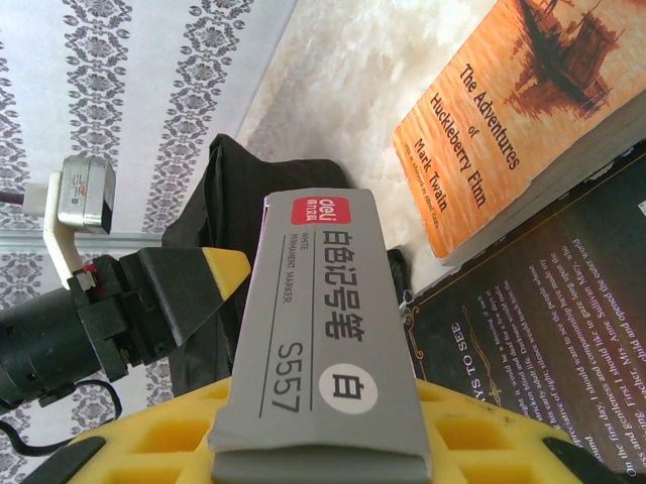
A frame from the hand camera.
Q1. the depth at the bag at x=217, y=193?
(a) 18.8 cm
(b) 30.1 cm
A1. (b)

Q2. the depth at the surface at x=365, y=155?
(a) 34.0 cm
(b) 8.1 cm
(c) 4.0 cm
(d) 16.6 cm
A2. (a)

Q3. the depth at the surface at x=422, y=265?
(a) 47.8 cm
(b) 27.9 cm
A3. (b)

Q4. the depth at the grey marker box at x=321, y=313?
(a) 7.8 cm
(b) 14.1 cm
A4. (a)

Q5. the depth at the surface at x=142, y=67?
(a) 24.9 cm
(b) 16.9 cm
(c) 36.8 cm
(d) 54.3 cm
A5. (d)

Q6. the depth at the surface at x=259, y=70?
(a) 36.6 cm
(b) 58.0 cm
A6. (b)

